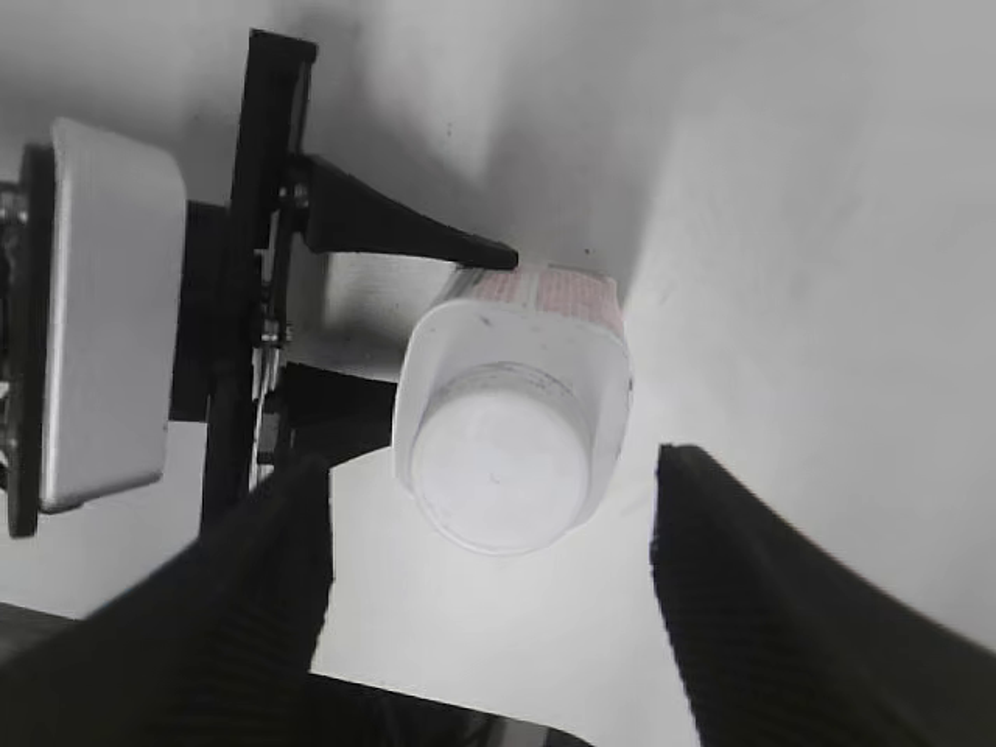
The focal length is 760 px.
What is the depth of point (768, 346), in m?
0.271
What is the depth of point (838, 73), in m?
0.242
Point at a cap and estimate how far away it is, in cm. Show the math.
Pixel: (501, 455)
Edges: (501, 363), (501, 553)
Size in pixels = 553 − 363 = 190 px
Physical size ≈ 4.1 cm
Distance from the camera = focal length × physical size / size in pixels = 760 × 4.1 / 190 = 16.4 cm
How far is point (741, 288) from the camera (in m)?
0.267
